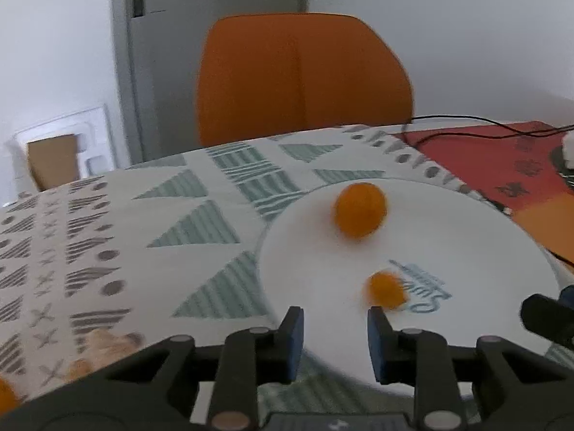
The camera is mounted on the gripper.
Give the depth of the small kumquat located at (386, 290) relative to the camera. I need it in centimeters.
The small kumquat located at (386, 290) has a depth from the camera of 22.8 cm.

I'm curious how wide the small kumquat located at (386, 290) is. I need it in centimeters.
The real-world width of the small kumquat located at (386, 290) is close to 2.5 cm.

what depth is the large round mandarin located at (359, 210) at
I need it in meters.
Looking through the camera, the large round mandarin located at (359, 210) is about 0.268 m away.

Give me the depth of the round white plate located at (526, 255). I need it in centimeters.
From where the picture was taken, the round white plate located at (526, 255) is about 24.8 cm away.

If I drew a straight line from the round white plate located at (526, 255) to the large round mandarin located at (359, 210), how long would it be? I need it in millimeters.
Between the round white plate located at (526, 255) and the large round mandarin located at (359, 210), the distance is 133 mm.

